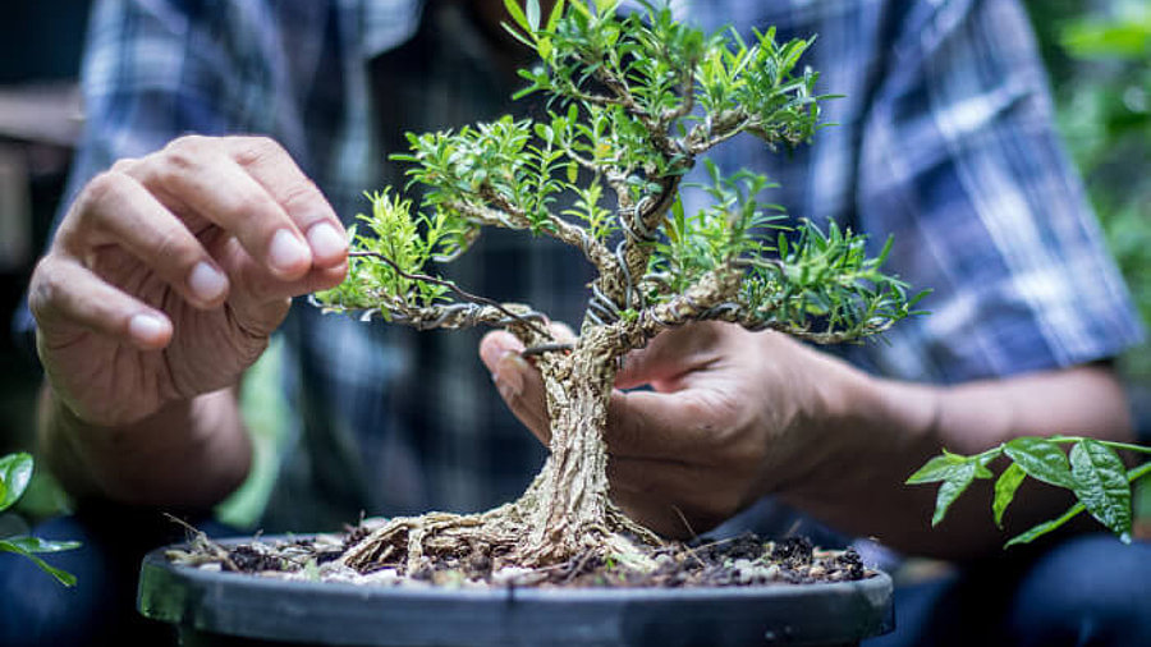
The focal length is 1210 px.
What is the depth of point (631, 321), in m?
0.585
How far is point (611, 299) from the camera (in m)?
0.603
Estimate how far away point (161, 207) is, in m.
0.555
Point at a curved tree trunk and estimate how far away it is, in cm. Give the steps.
Pixel: (574, 454)
Opposite edges: (562, 559), (592, 334)
Apparent span = √((592 - 562)² + (559 - 334)²) = 227 px
Actual span ≈ 11.0 cm
Distance from the camera = focal length · actual span / apparent span = 1210 · 11.0 / 227 = 58.6 cm
